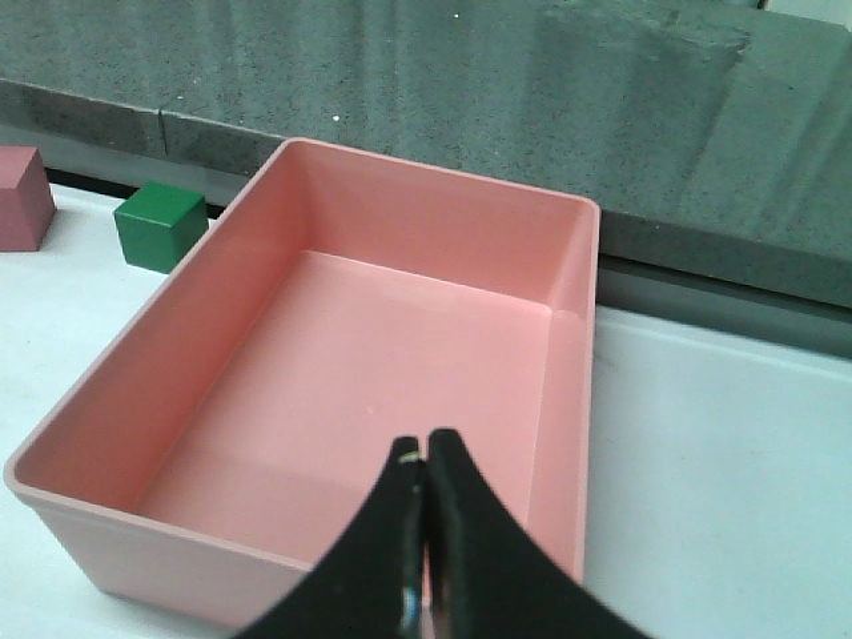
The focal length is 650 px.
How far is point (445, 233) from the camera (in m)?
0.522
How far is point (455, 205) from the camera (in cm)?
50.5
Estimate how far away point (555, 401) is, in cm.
41.2
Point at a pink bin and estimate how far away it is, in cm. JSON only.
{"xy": [370, 298], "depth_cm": 52.4}
